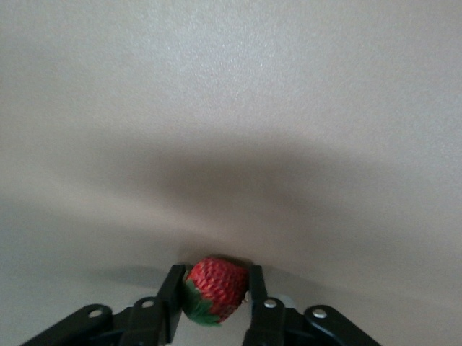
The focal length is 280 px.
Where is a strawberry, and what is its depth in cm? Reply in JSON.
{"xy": [215, 286], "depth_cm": 13.6}
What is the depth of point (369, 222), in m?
0.15
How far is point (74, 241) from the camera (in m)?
0.15
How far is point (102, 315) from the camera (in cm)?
10.7
